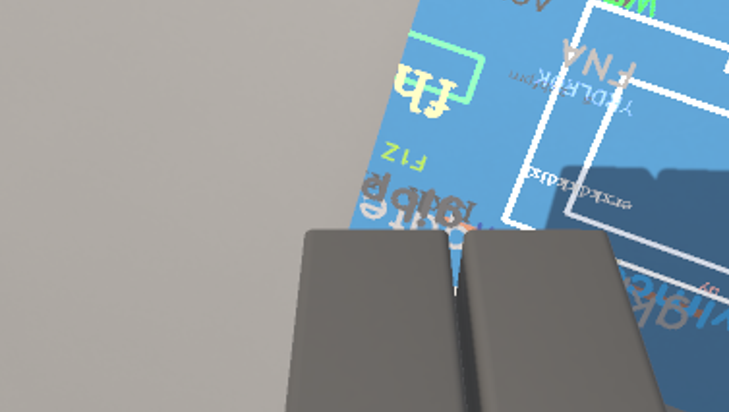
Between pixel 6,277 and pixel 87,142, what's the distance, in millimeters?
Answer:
26 mm
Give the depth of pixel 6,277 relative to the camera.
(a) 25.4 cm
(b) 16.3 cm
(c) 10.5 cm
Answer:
b
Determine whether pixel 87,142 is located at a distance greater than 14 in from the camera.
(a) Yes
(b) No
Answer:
b
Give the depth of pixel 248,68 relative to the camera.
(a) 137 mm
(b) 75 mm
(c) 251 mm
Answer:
a
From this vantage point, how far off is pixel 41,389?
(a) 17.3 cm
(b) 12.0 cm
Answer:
a
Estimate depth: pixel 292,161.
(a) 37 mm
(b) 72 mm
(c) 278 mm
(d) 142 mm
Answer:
d
